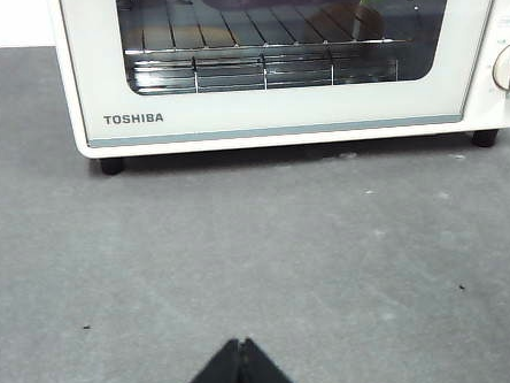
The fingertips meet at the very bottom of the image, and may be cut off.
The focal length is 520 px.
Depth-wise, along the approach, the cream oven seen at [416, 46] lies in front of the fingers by 12 inches.
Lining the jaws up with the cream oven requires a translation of 5 inches right and 3 inches up.
